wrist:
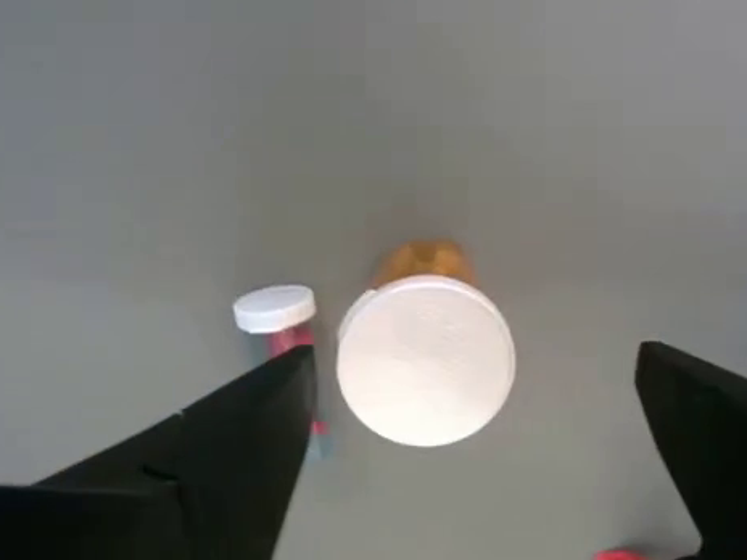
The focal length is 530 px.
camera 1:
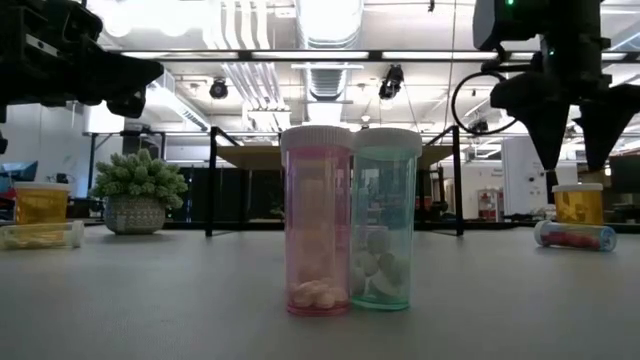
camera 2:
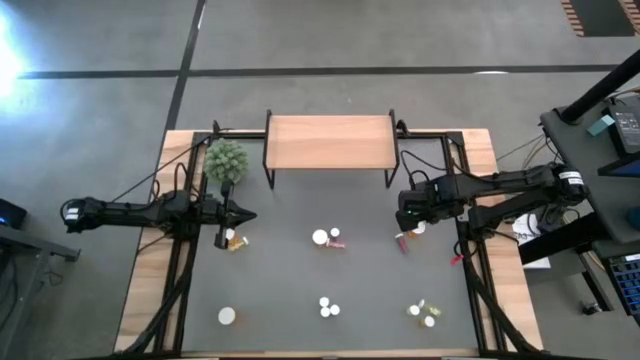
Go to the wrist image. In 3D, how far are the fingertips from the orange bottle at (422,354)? 26 mm
